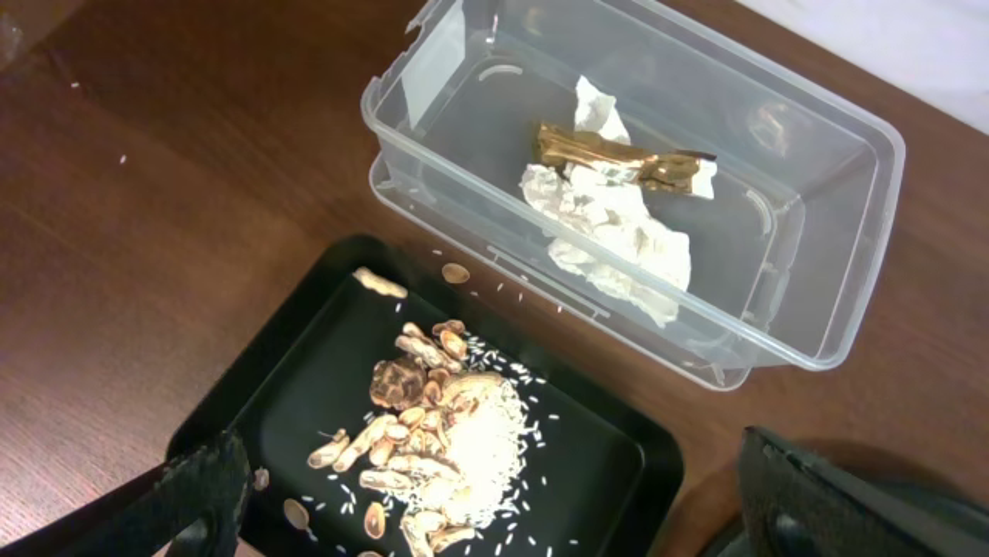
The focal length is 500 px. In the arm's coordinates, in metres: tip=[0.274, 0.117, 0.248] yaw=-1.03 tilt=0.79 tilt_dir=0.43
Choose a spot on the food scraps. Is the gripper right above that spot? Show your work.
Food scraps: at (433, 441)
Where the gripper would land: (453, 452)
Offset right in the picture: about -0.013 m
Offset up in the picture: about 0.007 m
Picture right, in the arm's axes = (cos(yaw), sin(yaw)) = (cos(-1.03), sin(-1.03)) = (0.515, -0.857)
Picture up, in the arm's axes = (-sin(yaw), cos(yaw)) = (0.857, 0.515)
Move = offset right * picture right + offset up * picture up = -0.013 * (0.515, -0.857) + 0.007 * (0.857, 0.515) = (-0.001, 0.015) m
Goal = tip + move = (0.274, 0.117) + (-0.001, 0.015) = (0.273, 0.132) m
Distance to move = sqrt((-0.001)^2 + 0.015^2) = 0.015 m
Lined up (within 0.02 m)? 0.015 < 0.02, so yes
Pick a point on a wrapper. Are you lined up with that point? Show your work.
Wrapper: at (620, 155)
Where the gripper would land: (453, 452)
Offset right in the picture: about 0.114 m
Offset up in the picture: about 0.205 m
Picture right, in the arm's axes = (cos(yaw), sin(yaw)) = (cos(-1.03), sin(-1.03)) = (0.515, -0.857)
Picture up, in the arm's axes = (-sin(yaw), cos(yaw)) = (0.857, 0.515)
Move = offset right * picture right + offset up * picture up = 0.114 * (0.515, -0.857) + 0.205 * (0.857, 0.515) = (0.234, 0.008) m
Goal = tip + move = (0.274, 0.117) + (0.234, 0.008) = (0.508, 0.125) m
Distance to move = sqrt(0.234^2 + 0.008^2) = 0.234 m
Lined up (within 0.02 m)? 0.234 >= 0.02, so no
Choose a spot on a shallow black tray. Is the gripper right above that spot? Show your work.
Shallow black tray: at (294, 372)
Where the gripper would land: (453, 452)
Offset right in the picture: about -0.108 m
Offset up in the picture: about 0.050 m
Picture right, in the arm's axes = (cos(yaw), sin(yaw)) = (cos(-1.03), sin(-1.03)) = (0.515, -0.857)
Picture up, in the arm's axes = (-sin(yaw), cos(yaw)) = (0.857, 0.515)
Move = offset right * picture right + offset up * picture up = -0.108 * (0.515, -0.857) + 0.050 * (0.857, 0.515) = (-0.013, 0.118) m
Goal = tip + move = (0.274, 0.117) + (-0.013, 0.118) = (0.261, 0.235) m
Distance to move = sqrt((-0.013)^2 + 0.118^2) = 0.119 m
Lined up (within 0.02 m)? 0.119 >= 0.02, so no
